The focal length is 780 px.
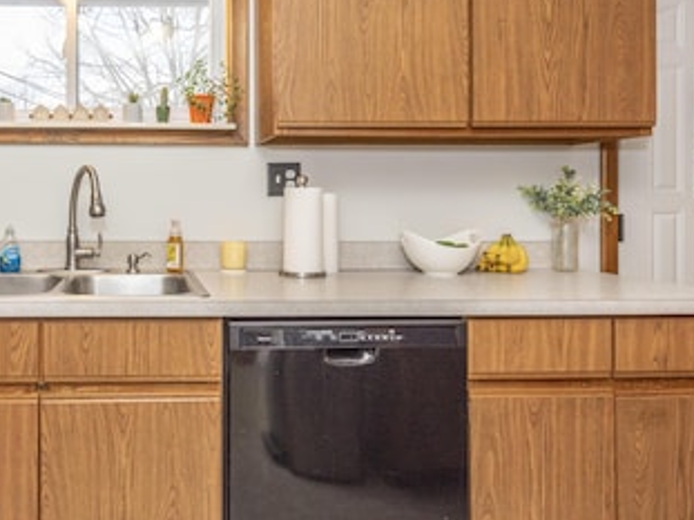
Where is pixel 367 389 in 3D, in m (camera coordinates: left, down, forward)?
(-0.04, 0.32, 1.95)

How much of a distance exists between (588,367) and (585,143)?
1.05 meters

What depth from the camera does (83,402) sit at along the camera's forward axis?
5.98ft

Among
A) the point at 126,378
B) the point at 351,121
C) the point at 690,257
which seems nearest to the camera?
the point at 126,378

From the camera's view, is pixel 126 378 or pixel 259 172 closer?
pixel 126 378

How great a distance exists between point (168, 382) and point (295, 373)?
31 cm

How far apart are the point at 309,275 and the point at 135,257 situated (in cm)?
58

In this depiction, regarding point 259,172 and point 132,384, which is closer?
point 132,384

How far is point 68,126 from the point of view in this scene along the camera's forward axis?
2.46 metres

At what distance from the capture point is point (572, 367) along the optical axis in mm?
2060

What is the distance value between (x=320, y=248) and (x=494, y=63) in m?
0.75

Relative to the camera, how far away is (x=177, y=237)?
2.52 metres

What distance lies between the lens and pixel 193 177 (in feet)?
8.56

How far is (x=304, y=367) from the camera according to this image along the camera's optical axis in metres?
1.91

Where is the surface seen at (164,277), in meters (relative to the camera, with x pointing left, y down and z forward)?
(0.58, 0.06, 2.41)

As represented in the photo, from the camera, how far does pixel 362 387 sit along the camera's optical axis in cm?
195

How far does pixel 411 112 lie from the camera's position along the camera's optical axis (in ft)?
7.70

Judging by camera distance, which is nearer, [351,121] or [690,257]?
[351,121]

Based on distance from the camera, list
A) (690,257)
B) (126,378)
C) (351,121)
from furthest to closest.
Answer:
(690,257), (351,121), (126,378)

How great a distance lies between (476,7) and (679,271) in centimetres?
135

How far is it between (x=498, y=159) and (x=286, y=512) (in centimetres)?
150

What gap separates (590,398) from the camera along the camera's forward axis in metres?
2.07

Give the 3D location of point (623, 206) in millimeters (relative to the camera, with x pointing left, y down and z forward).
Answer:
(-985, -196, 3021)
